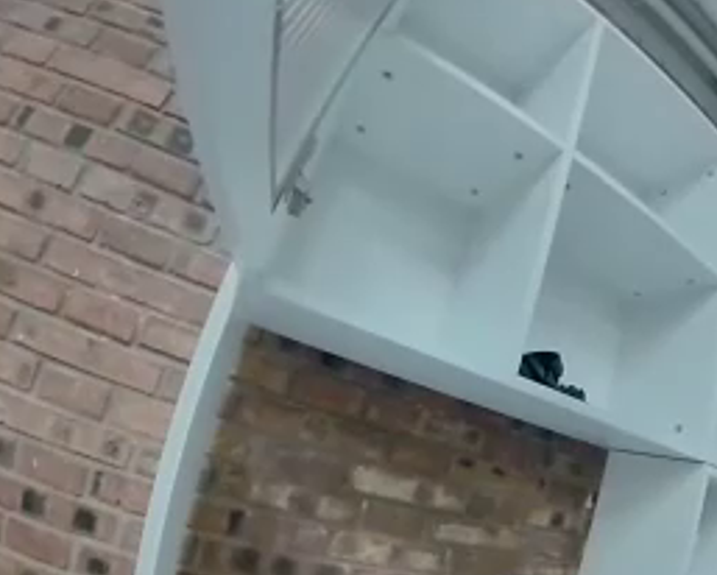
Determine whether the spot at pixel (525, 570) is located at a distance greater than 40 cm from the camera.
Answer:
Yes
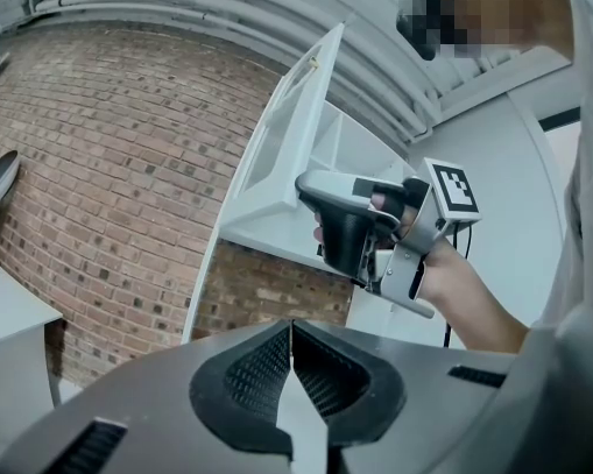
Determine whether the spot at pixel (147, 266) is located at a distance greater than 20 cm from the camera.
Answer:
Yes
